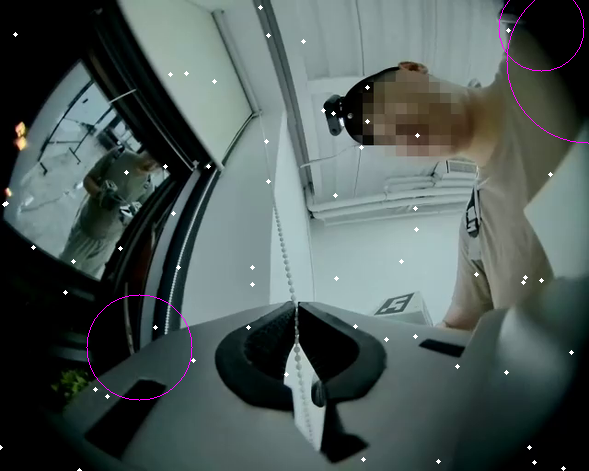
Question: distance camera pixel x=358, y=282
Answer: 63.7 inches

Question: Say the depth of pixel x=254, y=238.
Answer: 11.6 inches

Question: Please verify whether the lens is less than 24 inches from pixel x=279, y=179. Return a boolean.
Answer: true

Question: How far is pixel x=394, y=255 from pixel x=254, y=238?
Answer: 79.4 inches

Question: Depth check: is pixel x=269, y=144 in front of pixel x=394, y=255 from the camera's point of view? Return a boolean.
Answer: true

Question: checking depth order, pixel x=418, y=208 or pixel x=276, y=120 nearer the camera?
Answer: pixel x=276, y=120

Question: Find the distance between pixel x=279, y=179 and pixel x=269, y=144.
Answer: 8.3 inches

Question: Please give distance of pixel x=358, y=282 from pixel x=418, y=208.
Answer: 62.4 inches

